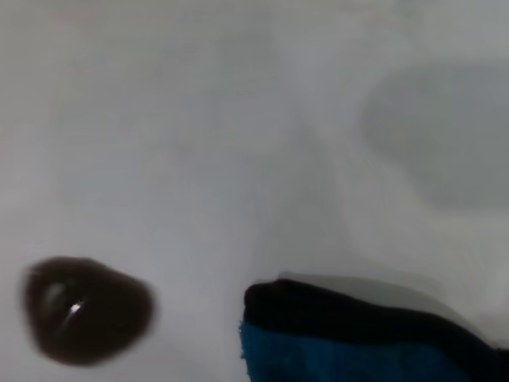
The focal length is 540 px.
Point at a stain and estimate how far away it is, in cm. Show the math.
Position in the image: (87, 309)
Edges: (23, 290), (140, 337)
Span in pixels = √((140 − 23)² + (337 − 290)²) = 126 px
Physical span ≈ 4.7 cm
Distance = focal length × physical span / span in pixels = 540 × 4.7 / 126 = 20.1 cm
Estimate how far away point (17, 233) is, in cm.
20.4
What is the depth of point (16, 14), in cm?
20.9
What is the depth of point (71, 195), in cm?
20.4
